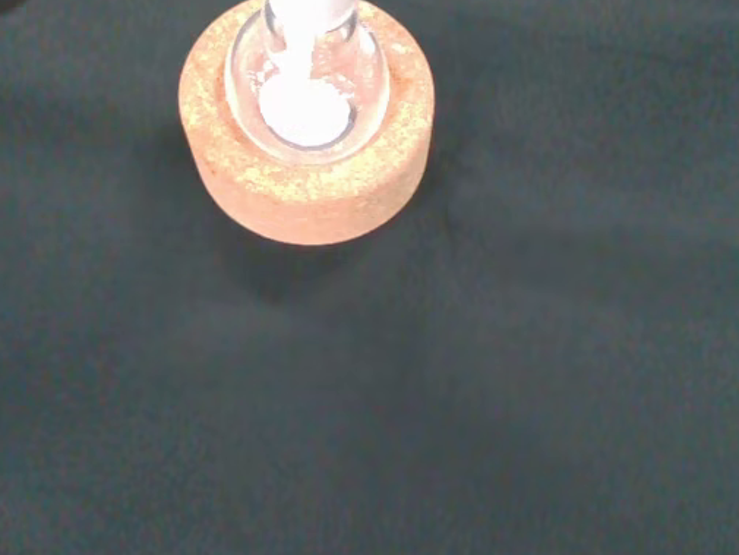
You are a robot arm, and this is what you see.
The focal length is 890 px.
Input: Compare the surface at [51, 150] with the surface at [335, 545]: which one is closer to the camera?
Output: The surface at [335, 545].
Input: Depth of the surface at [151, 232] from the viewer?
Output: 28.9cm.
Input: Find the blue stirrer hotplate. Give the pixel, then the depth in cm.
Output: No blue stirrer hotplate in this image.
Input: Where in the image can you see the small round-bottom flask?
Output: [309, 72]
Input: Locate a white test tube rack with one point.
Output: Not found.
